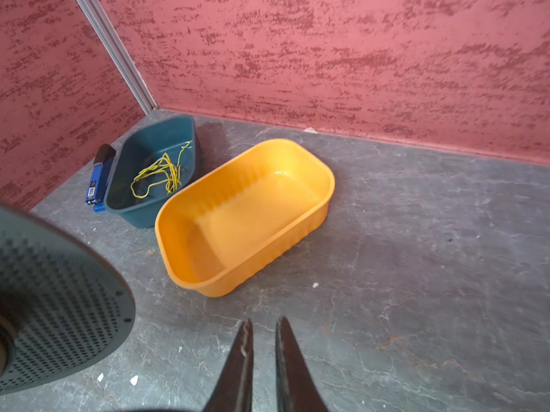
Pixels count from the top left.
[request] By what amount is the surface at 289,170 deeper than the surface at 313,269?
[reply] About 93 millimetres.
[request] Estimate how far the surface at 297,195 lies from the surface at 289,170 in the physical scene.
[reply] Roughly 47 millimetres in a straight line.
[request] From where the camera sits, does the surface at 303,251 lie nearer than the surface at 297,195?
[reply] yes
[request] how about the surface at 453,150, is it farther than 300 millimetres from the camera
[reply] yes
[request] How far does the camera sit from the surface at 346,382?
[reply] Depth: 240 millimetres.
[request] Compute the depth of the surface at 130,130 in camera coordinates.
[reply] I'd estimate 653 millimetres.
[request] Give me the direct distance from the surface at 313,269 to the surface at 130,130.
[reply] It's about 650 millimetres.
